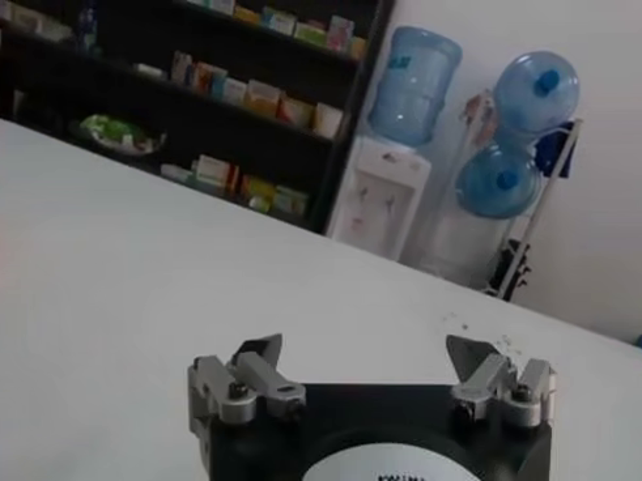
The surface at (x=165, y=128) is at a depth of 204.3 centimetres.
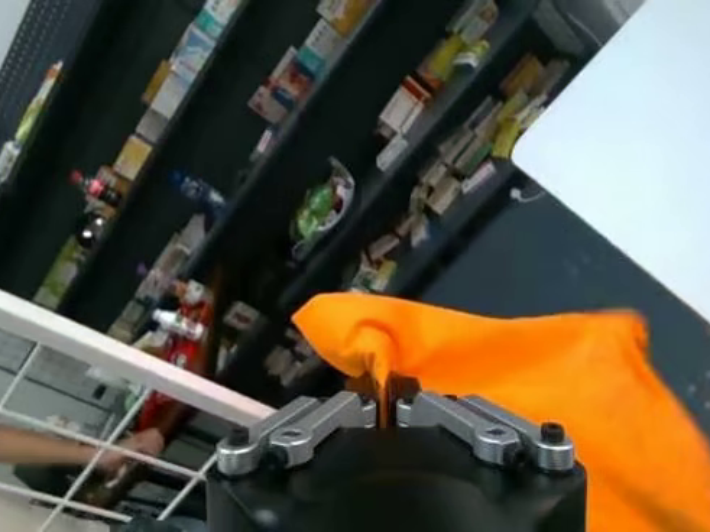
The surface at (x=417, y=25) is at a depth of 164.0 centimetres.
